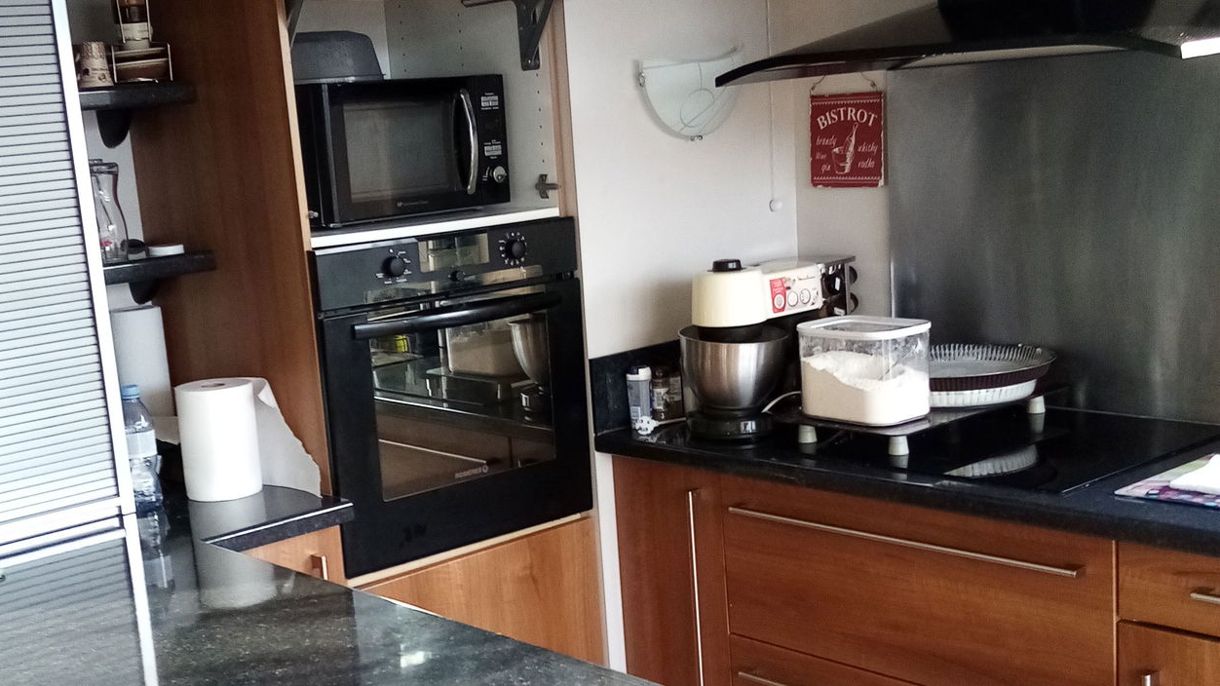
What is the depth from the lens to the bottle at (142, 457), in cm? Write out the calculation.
Edge pixels: (134, 385), (151, 509)
Real span across the view ~ 23.7 cm
Span in the image = sqrt((151 - 134)**2 + (509 - 385)**2) = 125 px
Focal length ~ 1560 px
Distance from the camera = focal length * real span / span in the image = 1560 * 23.7 / 125 = 295.8 cm
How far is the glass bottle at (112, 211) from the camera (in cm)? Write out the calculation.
Edge pixels: (101, 159), (116, 262)
Real span across the view ~ 19.7 cm
Span in the image = sqrt((116 - 101)**2 + (262 - 159)**2) = 104 px
Distance from the camera = focal length * real span / span in the image = 1560 * 19.7 / 104 = 295.5 cm
